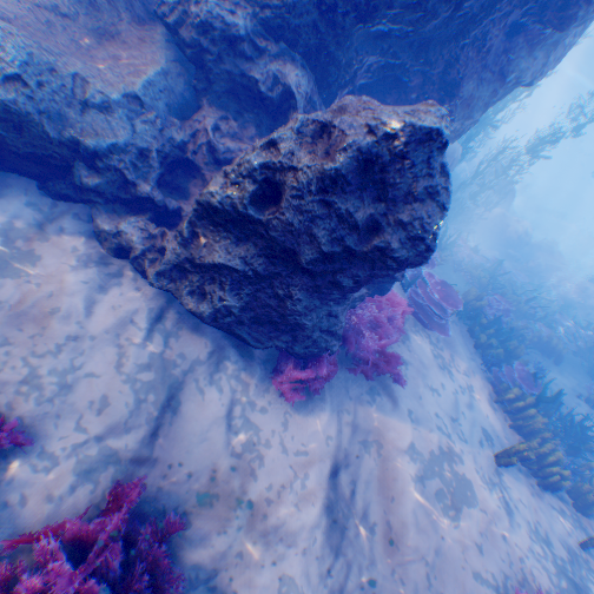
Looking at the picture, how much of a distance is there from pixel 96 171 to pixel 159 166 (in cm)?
84

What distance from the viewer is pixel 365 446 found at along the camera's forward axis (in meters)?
5.80

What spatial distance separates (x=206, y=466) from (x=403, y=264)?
136 inches

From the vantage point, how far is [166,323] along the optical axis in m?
5.29

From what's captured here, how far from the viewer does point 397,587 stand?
4865 mm

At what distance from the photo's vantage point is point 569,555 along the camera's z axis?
269 inches

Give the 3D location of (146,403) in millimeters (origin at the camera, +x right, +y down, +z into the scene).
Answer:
(-1829, 1305, 4676)

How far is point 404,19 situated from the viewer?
5.25 m

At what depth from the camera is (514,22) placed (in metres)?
6.18

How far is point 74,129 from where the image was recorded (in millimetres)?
4902

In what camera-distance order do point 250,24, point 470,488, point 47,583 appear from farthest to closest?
point 470,488 → point 250,24 → point 47,583

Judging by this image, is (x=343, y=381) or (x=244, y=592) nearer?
(x=244, y=592)

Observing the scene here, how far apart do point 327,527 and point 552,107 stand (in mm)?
79968

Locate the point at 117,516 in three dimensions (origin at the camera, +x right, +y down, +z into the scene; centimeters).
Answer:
(-166, 204, 356)

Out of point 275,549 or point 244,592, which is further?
point 275,549

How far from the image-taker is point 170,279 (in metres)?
4.87

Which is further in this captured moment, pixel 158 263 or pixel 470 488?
pixel 470 488

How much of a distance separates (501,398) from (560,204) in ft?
172

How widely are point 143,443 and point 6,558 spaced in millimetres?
1422

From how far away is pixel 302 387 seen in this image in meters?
5.62

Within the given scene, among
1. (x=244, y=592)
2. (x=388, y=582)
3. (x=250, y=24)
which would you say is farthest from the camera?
(x=250, y=24)

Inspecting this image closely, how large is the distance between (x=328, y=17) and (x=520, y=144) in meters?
68.7

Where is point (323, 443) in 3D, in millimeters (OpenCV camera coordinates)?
(399, 2151, 5539)
